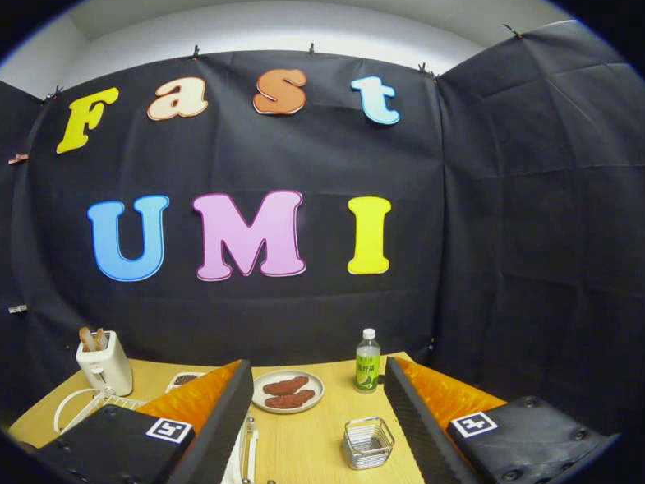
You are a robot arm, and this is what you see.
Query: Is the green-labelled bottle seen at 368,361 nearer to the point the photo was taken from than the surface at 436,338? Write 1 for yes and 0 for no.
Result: 1
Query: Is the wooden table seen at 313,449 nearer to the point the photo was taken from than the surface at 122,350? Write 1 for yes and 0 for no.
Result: 1
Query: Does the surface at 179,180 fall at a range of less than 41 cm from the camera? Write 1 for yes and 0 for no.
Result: 0
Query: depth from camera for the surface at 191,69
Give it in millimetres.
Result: 722 mm
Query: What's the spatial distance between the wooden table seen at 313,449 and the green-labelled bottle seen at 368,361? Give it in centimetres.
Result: 27.8 cm
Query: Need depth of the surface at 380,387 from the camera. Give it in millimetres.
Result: 615 mm
